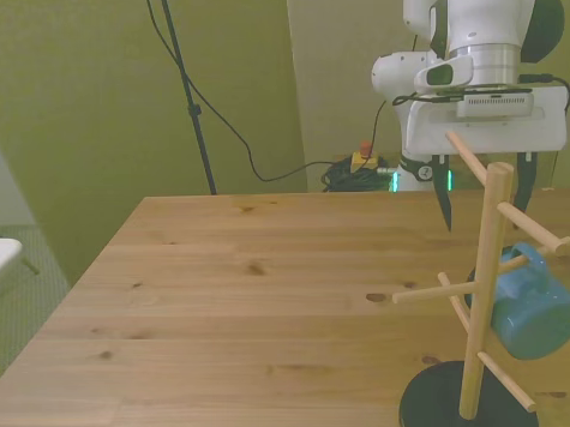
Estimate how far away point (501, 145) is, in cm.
58.5
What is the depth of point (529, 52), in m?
0.643
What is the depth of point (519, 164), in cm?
59.4
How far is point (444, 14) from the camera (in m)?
0.603
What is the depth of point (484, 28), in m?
0.545
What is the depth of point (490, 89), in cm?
56.5
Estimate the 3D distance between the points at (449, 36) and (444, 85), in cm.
8.8
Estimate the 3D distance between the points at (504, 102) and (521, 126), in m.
0.037
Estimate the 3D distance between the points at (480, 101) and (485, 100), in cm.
0.6
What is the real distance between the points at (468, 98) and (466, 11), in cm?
9.9
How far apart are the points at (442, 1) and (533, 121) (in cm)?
19.4
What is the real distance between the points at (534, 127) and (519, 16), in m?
0.132
